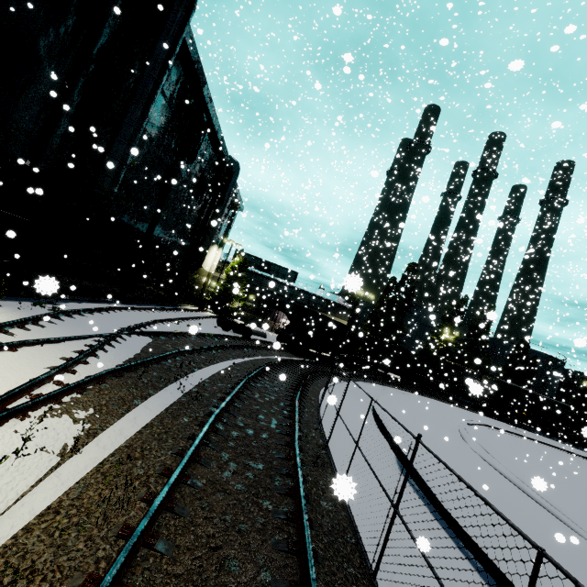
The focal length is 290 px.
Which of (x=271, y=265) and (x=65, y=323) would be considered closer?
(x=65, y=323)

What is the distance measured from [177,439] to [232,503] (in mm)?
1821

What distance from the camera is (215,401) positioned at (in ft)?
27.5

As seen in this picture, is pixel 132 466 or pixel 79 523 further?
pixel 132 466

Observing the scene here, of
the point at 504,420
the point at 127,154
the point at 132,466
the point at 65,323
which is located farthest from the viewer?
the point at 504,420

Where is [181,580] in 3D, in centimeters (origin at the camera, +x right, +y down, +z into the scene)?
(-119, 304, 312)

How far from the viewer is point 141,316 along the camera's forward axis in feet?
55.6

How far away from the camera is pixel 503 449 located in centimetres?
1933

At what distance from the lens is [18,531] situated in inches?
122

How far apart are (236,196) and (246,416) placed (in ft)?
111

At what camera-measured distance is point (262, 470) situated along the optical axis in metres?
5.80

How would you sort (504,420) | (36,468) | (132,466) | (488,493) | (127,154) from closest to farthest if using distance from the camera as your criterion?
(36,468) < (132,466) < (488,493) < (127,154) < (504,420)

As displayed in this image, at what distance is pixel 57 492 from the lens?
148 inches

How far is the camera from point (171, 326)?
17906 millimetres

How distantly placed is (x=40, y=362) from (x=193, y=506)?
517cm

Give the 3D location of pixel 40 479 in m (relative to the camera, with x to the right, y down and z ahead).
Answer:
(-3.29, 2.42, 3.82)

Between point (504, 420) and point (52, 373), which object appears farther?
point (504, 420)

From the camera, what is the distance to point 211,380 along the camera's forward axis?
10.5m

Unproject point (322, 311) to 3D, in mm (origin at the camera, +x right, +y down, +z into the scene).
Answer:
(4424, 2738, 44938)

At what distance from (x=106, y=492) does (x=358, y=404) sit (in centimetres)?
1429

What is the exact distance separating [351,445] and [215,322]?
22.4 m

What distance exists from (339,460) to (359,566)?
3.63m

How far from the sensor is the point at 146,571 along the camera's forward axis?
3.06 meters
